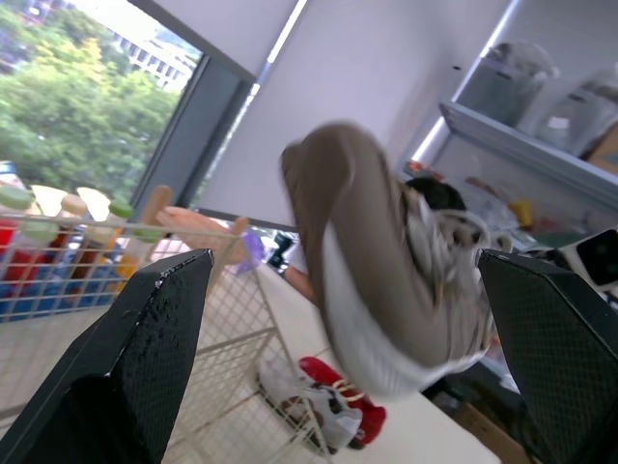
Which is the closer of the two, the spot at (344, 389) or the spot at (260, 26)? -> spot at (344, 389)
am i right that the spot at (198, 196) is further from camera than the spot at (558, 449)
True or false? -> true
From the camera, how far is the spot at (210, 68), in inches? -> 41.0
How far is the spot at (190, 337) from where the picture was taken, in inches? -> 3.4
Camera distance of the spot at (515, 286), in inches? -> 3.4
